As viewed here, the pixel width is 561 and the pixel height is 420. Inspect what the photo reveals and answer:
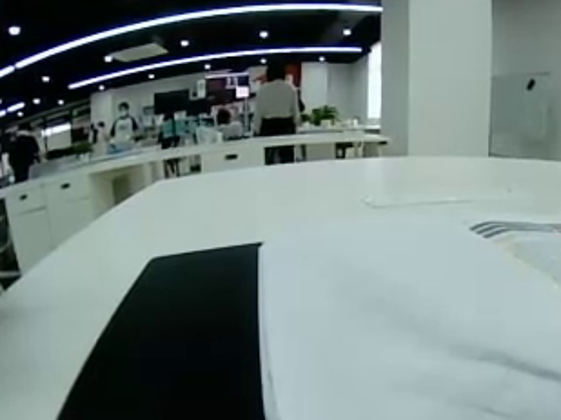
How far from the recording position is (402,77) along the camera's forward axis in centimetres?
271.4

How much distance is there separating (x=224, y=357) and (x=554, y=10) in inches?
151.94

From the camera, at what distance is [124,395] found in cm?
16.3

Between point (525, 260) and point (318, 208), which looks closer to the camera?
point (525, 260)

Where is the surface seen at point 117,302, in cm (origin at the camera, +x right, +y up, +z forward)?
(-13.2, -6.4, 27.5)

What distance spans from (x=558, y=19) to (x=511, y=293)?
3649mm

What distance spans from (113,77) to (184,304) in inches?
287.00

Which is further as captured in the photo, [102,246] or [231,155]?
[231,155]

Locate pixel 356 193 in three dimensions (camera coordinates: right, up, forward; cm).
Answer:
(11.4, 2.5, 57.1)

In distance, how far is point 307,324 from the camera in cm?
20.5

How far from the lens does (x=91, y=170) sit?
2.348m

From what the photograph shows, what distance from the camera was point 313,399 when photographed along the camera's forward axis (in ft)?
0.470

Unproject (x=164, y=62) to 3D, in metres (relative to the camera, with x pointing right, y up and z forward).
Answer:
(-2.229, 2.673, 6.395)

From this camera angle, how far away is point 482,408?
0.378ft

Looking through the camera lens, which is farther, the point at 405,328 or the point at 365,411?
the point at 405,328

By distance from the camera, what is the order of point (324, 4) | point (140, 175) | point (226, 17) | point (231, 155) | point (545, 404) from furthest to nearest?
point (226, 17)
point (324, 4)
point (140, 175)
point (231, 155)
point (545, 404)

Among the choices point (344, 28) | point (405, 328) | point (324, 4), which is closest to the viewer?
point (405, 328)

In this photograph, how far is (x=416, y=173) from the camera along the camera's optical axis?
0.749 m

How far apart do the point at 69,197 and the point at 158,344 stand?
2413mm

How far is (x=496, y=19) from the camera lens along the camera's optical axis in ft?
11.150

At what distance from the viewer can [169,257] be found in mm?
365

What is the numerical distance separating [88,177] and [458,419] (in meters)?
2.543

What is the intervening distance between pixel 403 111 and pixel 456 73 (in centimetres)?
52.5
